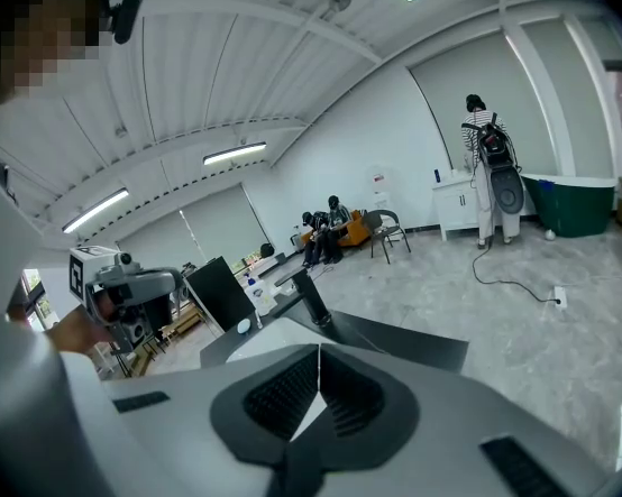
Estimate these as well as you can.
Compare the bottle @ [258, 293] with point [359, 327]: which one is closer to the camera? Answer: point [359, 327]
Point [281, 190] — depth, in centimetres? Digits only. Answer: 474.6
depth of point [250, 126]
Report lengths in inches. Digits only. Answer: 93.9
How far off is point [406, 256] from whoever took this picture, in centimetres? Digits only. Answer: 204.6
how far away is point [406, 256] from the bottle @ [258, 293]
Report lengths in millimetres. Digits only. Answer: 2034
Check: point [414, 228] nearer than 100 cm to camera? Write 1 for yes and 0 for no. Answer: 0
